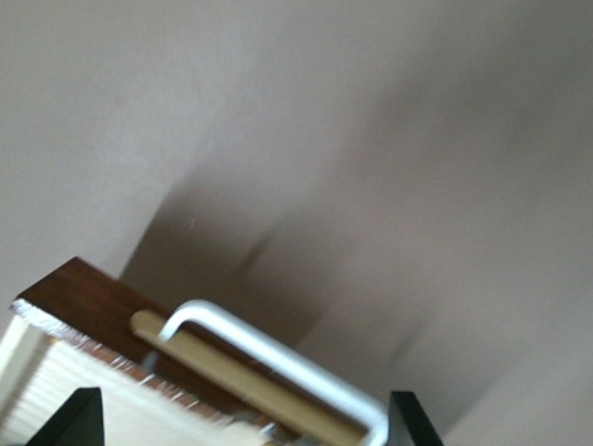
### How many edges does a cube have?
A cube has twelve edges.

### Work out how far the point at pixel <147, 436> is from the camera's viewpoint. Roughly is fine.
363 millimeters.

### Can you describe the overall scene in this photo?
A tilted, slightly blurry view shows the corner of a brown and cream wooden-looking object with a silvery bar handle at the bottom left. Behind it is a plain greyish wall with soft shadows, and dark gripper fingertips poke in at the bottom edge.

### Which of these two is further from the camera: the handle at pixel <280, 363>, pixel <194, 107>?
Pixel <194, 107>.

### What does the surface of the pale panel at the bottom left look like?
It is pale and cream-coloured with faint, fine lines running across it.

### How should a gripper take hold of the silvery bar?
Close the fingers around the middle of the bar and pull gently and straight, without twisting it.

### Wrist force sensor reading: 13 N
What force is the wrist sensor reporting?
13 N

